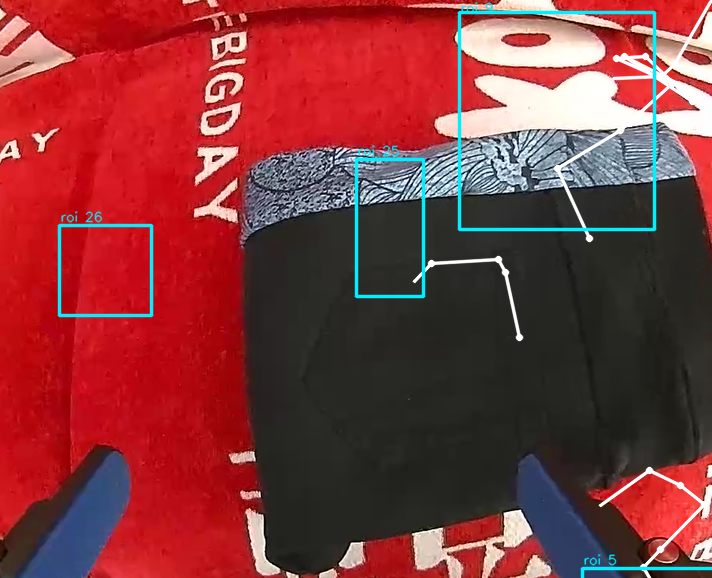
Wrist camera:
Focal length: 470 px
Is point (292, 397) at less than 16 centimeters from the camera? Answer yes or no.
no
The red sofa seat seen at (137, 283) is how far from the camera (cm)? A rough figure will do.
32 centimeters
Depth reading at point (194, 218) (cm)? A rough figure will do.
32 centimeters
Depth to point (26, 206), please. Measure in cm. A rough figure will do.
34 centimeters
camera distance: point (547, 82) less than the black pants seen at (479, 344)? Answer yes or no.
no
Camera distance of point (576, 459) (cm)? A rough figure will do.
21 centimeters
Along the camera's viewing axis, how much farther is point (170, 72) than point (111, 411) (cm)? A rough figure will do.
6 centimeters
